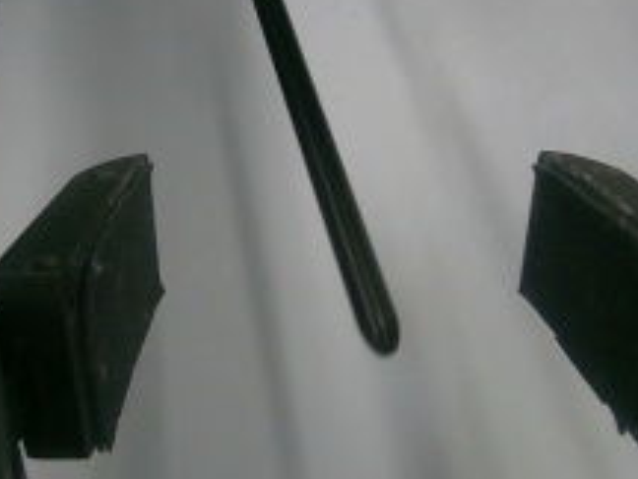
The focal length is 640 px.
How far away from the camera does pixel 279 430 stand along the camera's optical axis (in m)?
0.163

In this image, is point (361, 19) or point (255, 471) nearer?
point (255, 471)

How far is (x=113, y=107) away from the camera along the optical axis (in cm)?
21.8

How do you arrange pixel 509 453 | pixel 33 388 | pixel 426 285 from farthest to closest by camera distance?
1. pixel 426 285
2. pixel 509 453
3. pixel 33 388

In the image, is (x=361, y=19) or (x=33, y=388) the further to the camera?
(x=361, y=19)

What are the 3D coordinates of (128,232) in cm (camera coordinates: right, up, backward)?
(-2.7, 0.1, -8.9)

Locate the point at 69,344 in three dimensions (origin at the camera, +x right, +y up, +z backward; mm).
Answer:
(-28, -12, -71)

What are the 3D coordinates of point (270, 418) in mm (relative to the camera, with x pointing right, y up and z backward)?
(-13, -45, -165)

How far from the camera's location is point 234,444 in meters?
0.163

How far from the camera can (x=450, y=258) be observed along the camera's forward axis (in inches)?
7.02

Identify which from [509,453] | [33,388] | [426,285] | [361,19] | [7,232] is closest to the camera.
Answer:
[33,388]

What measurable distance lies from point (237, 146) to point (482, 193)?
7.7 cm

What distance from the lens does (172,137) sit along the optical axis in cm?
20.9

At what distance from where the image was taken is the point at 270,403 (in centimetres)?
16.6

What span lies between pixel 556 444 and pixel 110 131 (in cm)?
16.3

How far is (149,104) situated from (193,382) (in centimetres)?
9.9

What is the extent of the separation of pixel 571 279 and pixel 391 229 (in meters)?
0.092

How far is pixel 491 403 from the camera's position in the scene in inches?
6.29

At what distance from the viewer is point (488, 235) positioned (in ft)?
0.590

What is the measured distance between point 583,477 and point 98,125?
0.177m

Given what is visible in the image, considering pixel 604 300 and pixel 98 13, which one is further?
pixel 98 13

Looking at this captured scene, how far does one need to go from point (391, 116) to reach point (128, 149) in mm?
86

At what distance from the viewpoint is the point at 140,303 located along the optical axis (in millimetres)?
95
